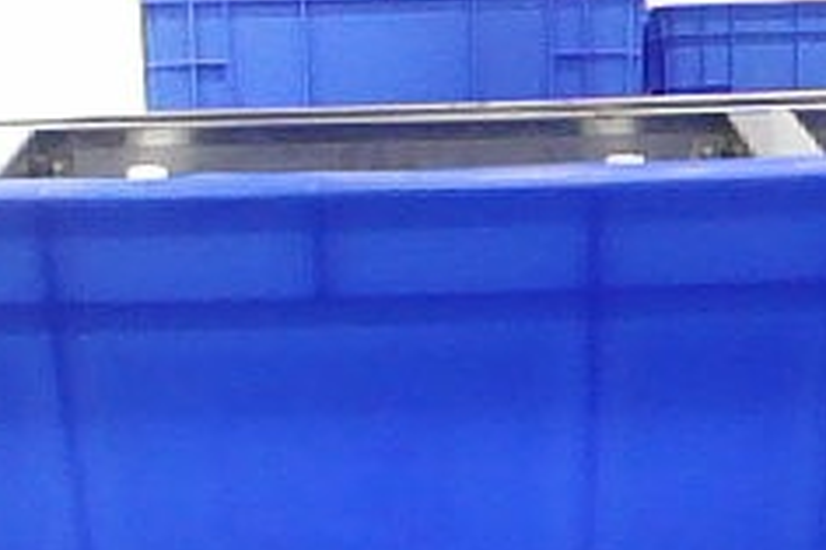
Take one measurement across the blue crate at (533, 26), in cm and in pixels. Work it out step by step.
Physical size ~ 37.8 cm
Edges: (146, 39), (643, 24)
Size in the image = sqrt((643 - 146)**2 + (39 - 24)**2) = 497 px
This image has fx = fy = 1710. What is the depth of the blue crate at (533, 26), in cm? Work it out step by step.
Distance from the camera = focal length * physical size / size in the image = 1710 * 37.8 / 497 = 130.1 cm
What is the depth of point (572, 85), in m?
1.31
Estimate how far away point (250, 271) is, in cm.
42.6
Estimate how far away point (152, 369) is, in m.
0.44
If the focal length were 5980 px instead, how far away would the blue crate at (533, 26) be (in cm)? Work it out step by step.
Distance from the camera = focal length * physical size / size in the image = 5980 * 37.8 / 497 = 454.8 cm
